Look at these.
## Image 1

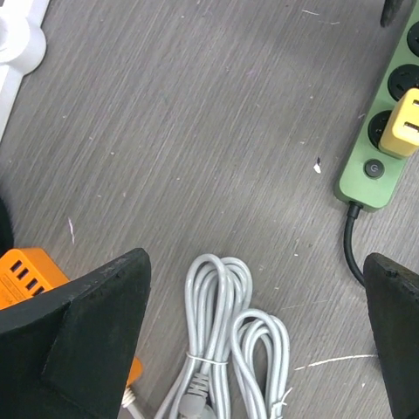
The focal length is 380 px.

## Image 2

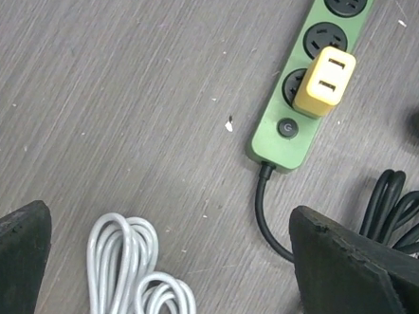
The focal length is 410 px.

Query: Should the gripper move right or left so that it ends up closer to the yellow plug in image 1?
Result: right
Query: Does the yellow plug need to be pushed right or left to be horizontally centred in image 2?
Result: left
